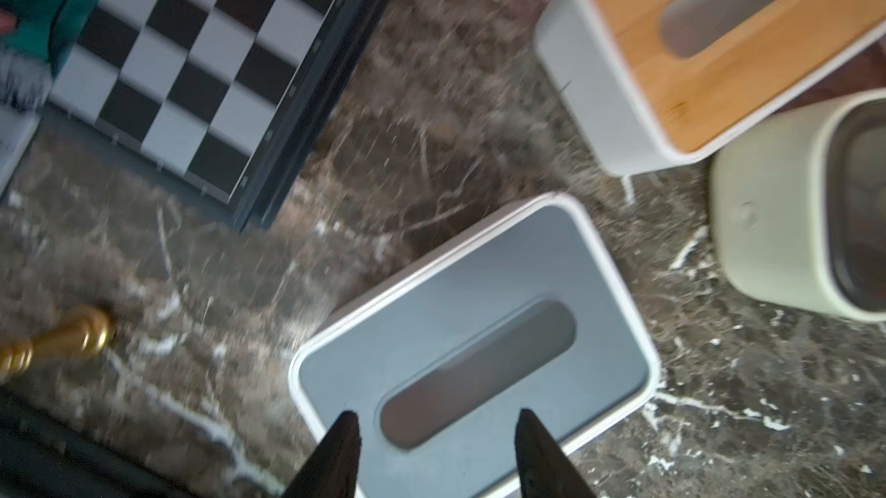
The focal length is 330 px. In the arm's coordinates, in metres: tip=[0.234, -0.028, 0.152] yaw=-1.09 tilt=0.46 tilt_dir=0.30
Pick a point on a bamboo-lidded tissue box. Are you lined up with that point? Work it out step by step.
Bamboo-lidded tissue box: pixel (756, 38)
Where the gripper would land: (419, 337)
Gap right in the picture: about 0.182 m
Gap up in the picture: about 0.151 m
Picture right, in the arm's axes = (cos(yaw), sin(yaw)) = (cos(-1.09), sin(-1.09)) = (0.462, -0.887)
Picture up, in the arm's axes = (-sin(yaw), cos(yaw)) = (0.887, 0.462)
Move = gap right * picture right + gap up * picture up = 0.182 * (0.462, -0.887) + 0.151 * (0.887, 0.462) = (0.218, -0.092) m
New position = tip + move = (0.234, -0.028) + (0.218, -0.092) = (0.452, -0.120) m
Length of the move = sqrt(0.218^2 + (-0.092)^2) = 0.237 m
Lined up (within 0.02 m)? 0.237 >= 0.02, so no
